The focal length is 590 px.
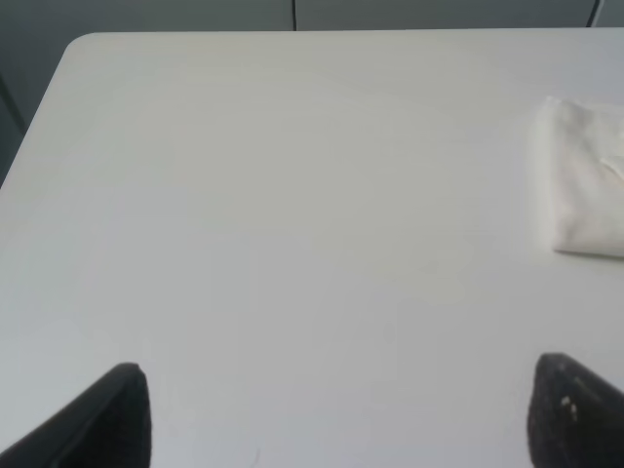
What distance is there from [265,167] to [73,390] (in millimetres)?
235

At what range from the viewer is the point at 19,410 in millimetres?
376

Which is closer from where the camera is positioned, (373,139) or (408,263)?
(408,263)

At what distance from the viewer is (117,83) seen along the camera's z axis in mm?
592

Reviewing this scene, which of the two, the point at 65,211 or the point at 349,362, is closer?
the point at 349,362

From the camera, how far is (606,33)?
0.644 m

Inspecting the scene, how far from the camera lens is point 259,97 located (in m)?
0.578

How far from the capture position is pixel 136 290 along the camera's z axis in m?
0.435

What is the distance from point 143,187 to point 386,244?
20.9 cm

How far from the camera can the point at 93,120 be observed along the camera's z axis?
55.6 cm

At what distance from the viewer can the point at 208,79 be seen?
59.7 cm

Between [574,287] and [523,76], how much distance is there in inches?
10.05

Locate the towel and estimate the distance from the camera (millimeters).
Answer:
(584, 185), 485 millimeters

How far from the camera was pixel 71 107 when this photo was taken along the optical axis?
22.36 inches

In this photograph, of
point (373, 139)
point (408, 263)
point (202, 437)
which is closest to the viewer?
point (202, 437)

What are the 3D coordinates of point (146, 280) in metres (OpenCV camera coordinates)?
(-0.121, 0.037, 0.440)

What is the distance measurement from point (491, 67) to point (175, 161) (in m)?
0.332

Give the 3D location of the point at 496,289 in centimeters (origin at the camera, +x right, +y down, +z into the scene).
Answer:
(13.5, 4.3, 43.4)
